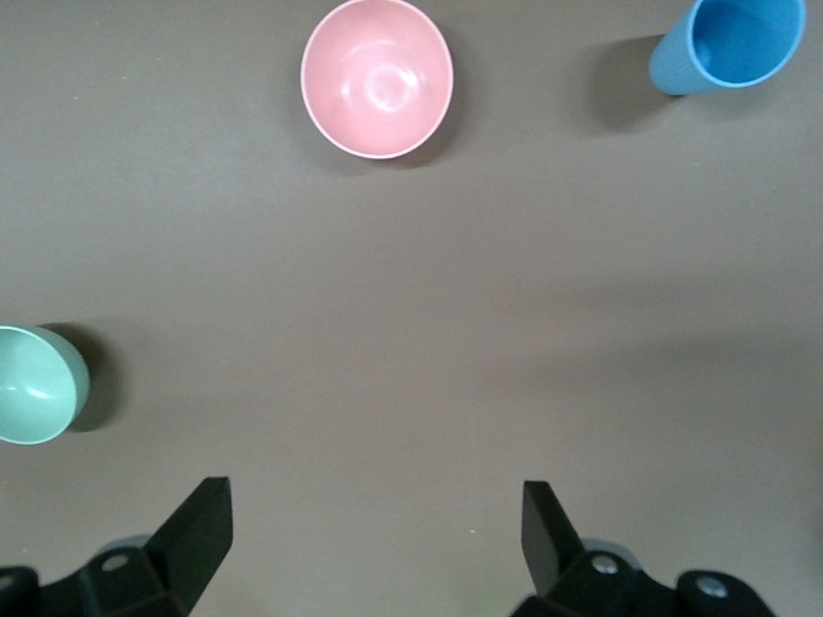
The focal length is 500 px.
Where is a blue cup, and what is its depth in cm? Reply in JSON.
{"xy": [727, 44], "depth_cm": 44.3}
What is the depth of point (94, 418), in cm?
59.4
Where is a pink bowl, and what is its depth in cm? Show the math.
Pixel: (376, 71)
Edge pixels: (301, 79), (453, 79)
Span in pixels = 453 − 301 = 152 px
Real span ≈ 13.7 cm
Distance = focal length × real span / span in pixels = 500 × 13.7 / 152 = 45.1 cm
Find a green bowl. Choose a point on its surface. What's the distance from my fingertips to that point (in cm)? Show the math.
Where the fingertips would meet: at (381, 491), depth ≈ 16.4 cm
Green bowl: at (44, 373), depth ≈ 57.0 cm
Forward = object depth − fingertip depth = 57.0 − 16.4 = 40.6 cm
Right of the fingertips ≈ -41.8 cm
Down from the fingertips ≈ 1.3 cm
Straight-line distance = √(forward² + right² + down²) = √(40.6² + (-41.8)² + 1.3²) = 58.3 cm
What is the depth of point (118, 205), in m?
0.534
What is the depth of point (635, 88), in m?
0.480
